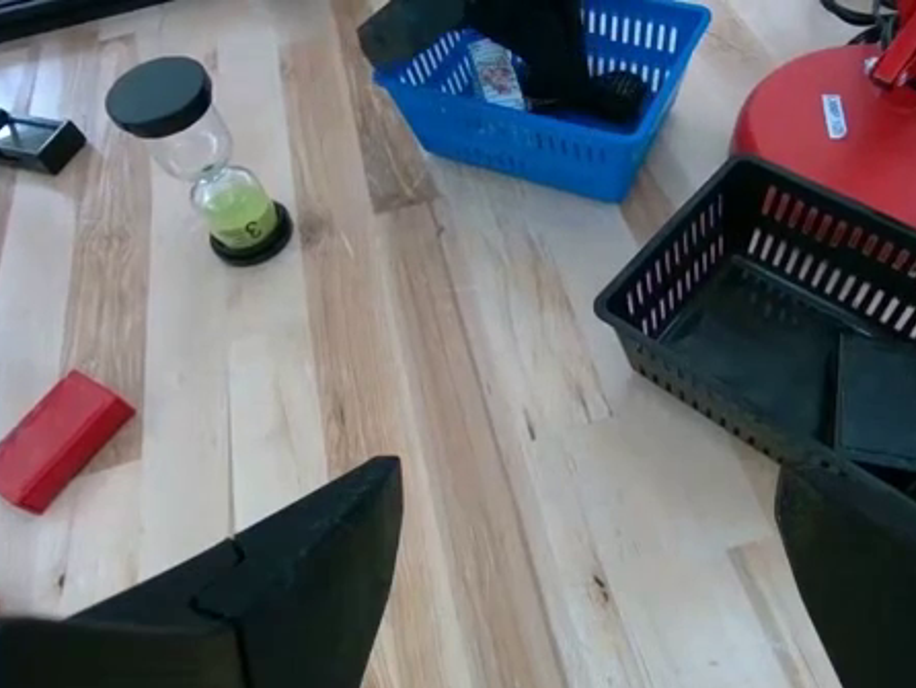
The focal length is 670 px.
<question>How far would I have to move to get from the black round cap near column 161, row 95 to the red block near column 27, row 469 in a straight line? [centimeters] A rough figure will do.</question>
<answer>Going straight from the black round cap near column 161, row 95 to the red block near column 27, row 469 covers 18 centimeters.</answer>
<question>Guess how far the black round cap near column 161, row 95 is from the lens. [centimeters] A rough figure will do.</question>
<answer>The z-distance from the camera to the black round cap near column 161, row 95 is 29 centimeters.</answer>
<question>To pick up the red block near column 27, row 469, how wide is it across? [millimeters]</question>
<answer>The real-world width of the red block near column 27, row 469 is close to 37 millimeters.</answer>
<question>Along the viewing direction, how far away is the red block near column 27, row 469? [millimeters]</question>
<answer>The camera sees the red block near column 27, row 469 at a depth of 299 millimeters.</answer>
